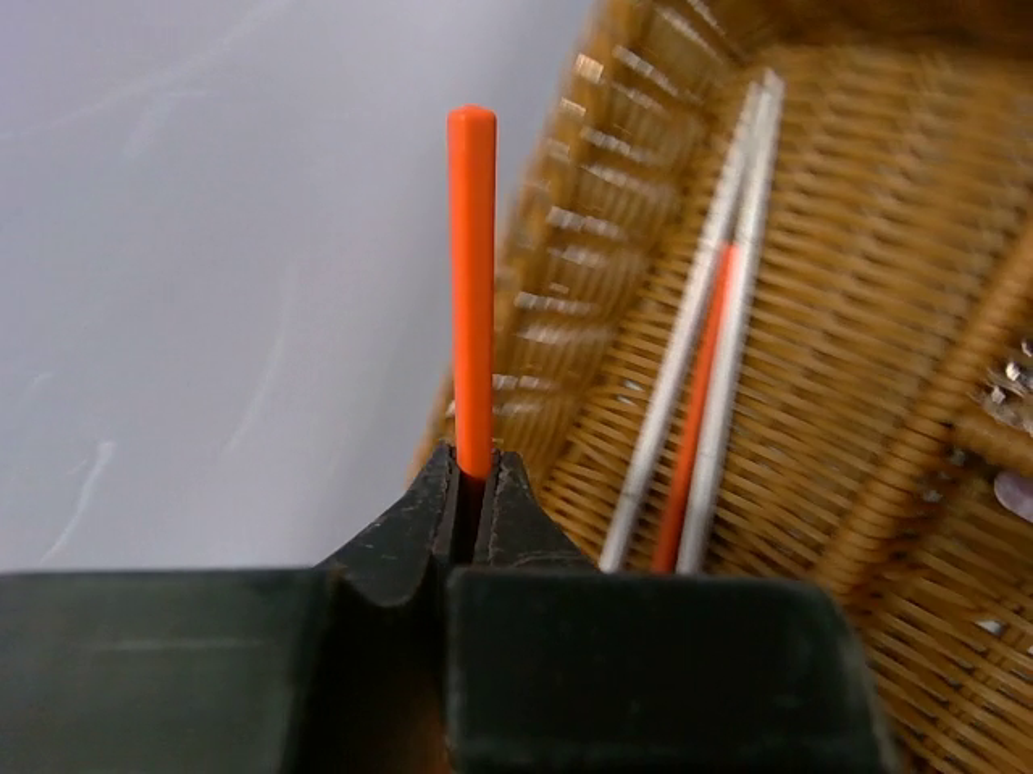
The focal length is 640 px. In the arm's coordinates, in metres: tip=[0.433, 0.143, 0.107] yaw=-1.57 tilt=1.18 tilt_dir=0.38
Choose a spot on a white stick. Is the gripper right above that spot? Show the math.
White stick: pixel (727, 194)
Going straight down, the gripper lands at: (664, 471)
Gap right in the image ~ 0.031 m
Gap up in the image ~ 0.086 m
Image right, in the arm's axes = (cos(yaw), sin(yaw)) = (cos(-1.57), sin(-1.57)) = (0.001, -1.000)
Image up, in the arm's axes = (-sin(yaw), cos(yaw)) = (1.000, 0.001)
Move = gap right * image right + gap up * image up = 0.031 * (0.001, -1.000) + 0.086 * (1.000, 0.001) = (0.086, -0.031) m
Target = tip + move = (0.433, 0.143) + (0.086, -0.031) = (0.519, 0.112) m
Distance to move = sqrt(0.086**2 + (-0.031)**2) = 0.091 m
Lined up (within 0.02 m)? 0.091 >= 0.02, so no
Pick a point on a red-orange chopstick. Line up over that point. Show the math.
Red-orange chopstick: pixel (472, 124)
Going straight down, the gripper lands at: (664, 471)
Gap right in the image ~ 0.050 m (measured parallel to the ground, though from here the point appears left of the landing spot)
Gap up in the image ~ 0.042 m
Image right, in the arm's axes = (cos(yaw), sin(yaw)) = (cos(-1.57), sin(-1.57)) = (0.001, -1.000)
Image up, in the arm's axes = (-sin(yaw), cos(yaw)) = (1.000, 0.001)
Move = gap right * image right + gap up * image up = 0.050 * (0.001, -1.000) + 0.042 * (1.000, 0.001) = (0.042, -0.050) m
Target = tip + move = (0.433, 0.143) + (0.042, -0.050) = (0.475, 0.093) m
Distance to move = sqrt(0.042**2 + (-0.050)**2) = 0.065 m
Lined up already (within 0.02 m)? 0.065 >= 0.02, so no
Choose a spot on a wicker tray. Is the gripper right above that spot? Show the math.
Wicker tray: pixel (894, 286)
Going straight down, the gripper lands at: (664, 471)
Gap right in the image ~ 0.073 m
Gap up in the image ~ 0.049 m
Image right, in the arm's axes = (cos(yaw), sin(yaw)) = (cos(-1.57), sin(-1.57)) = (0.001, -1.000)
Image up, in the arm's axes = (-sin(yaw), cos(yaw)) = (1.000, 0.001)
Move = gap right * image right + gap up * image up = 0.073 * (0.001, -1.000) + 0.049 * (1.000, 0.001) = (0.049, -0.073) m
Target = tip + move = (0.433, 0.143) + (0.049, -0.073) = (0.482, 0.070) m
Distance to move = sqrt(0.049**2 + (-0.073)**2) = 0.088 m
Lined up (within 0.02 m)? 0.088 >= 0.02, so no
